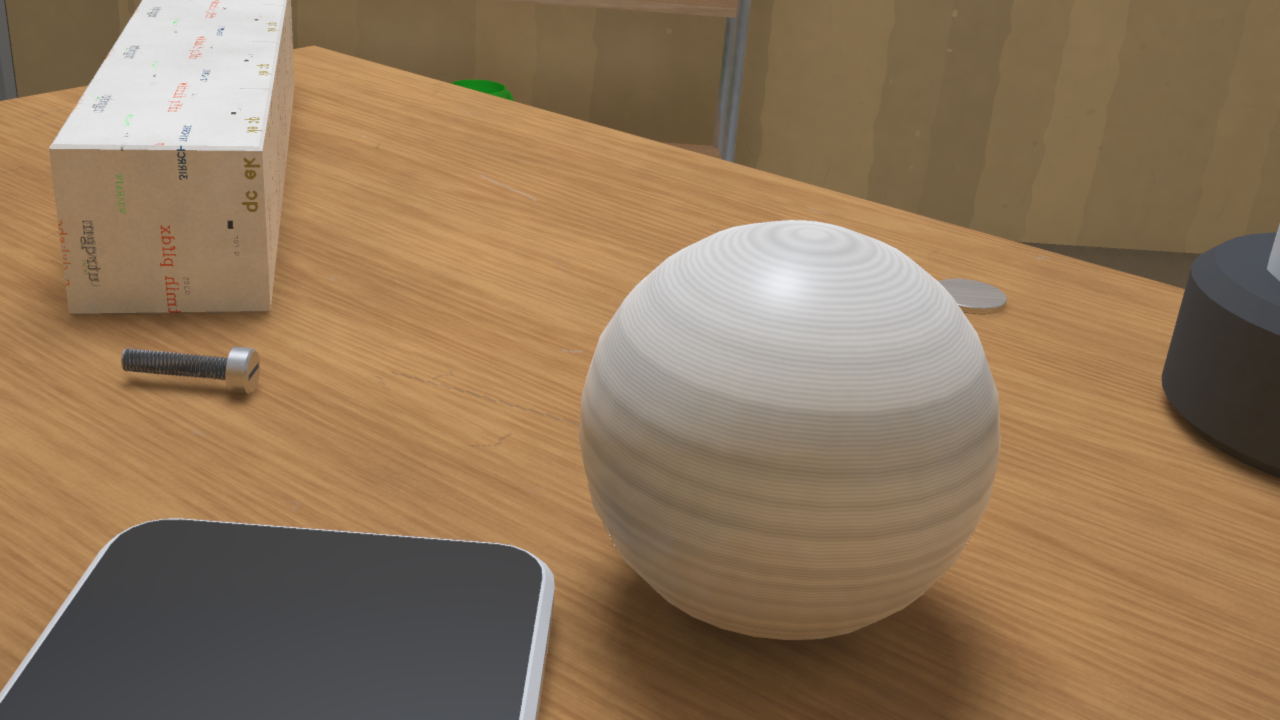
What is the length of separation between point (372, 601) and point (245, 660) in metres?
0.022

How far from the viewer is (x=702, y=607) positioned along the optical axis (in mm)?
195

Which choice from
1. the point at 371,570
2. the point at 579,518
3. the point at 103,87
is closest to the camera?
the point at 371,570

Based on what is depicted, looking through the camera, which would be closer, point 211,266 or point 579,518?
point 579,518

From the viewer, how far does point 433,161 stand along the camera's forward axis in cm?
42.3

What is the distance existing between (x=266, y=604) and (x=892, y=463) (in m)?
0.095

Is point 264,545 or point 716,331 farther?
point 264,545

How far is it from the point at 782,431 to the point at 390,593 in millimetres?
68

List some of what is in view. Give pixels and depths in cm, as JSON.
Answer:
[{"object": "ball", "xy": [790, 430], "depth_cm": 17.8}, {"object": "bolt", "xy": [228, 369], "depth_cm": 27.0}]

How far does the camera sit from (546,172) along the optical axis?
422 millimetres

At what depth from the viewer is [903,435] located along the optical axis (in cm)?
18.0

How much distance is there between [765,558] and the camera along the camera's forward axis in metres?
0.182

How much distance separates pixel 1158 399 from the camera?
305 millimetres

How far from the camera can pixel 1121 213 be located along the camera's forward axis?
8.530ft

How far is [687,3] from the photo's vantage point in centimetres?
187.7

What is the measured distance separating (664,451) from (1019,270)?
0.219 m

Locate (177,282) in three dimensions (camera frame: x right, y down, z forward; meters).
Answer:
(-0.106, -0.018, 0.304)

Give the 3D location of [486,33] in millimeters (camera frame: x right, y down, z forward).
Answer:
(-281, -597, 2433)
